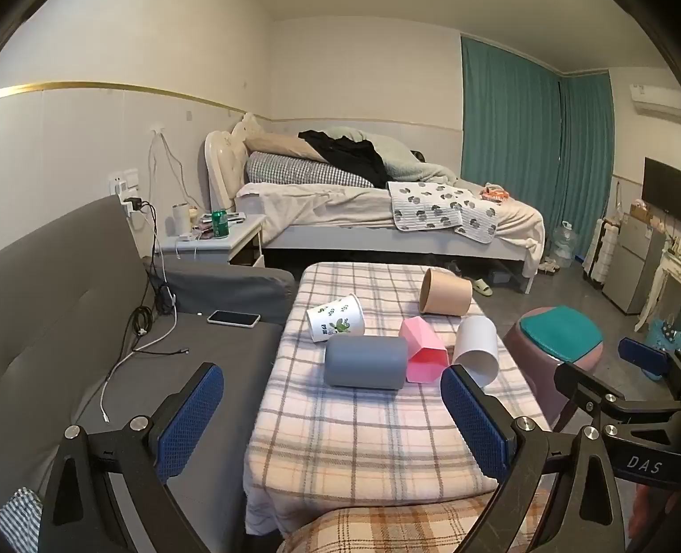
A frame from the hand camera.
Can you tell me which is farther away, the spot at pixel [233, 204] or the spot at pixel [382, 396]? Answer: The spot at pixel [233, 204]
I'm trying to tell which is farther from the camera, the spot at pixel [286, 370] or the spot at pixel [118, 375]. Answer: The spot at pixel [118, 375]
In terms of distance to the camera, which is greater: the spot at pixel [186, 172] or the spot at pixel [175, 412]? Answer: The spot at pixel [186, 172]
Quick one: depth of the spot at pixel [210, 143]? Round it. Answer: About 124 cm
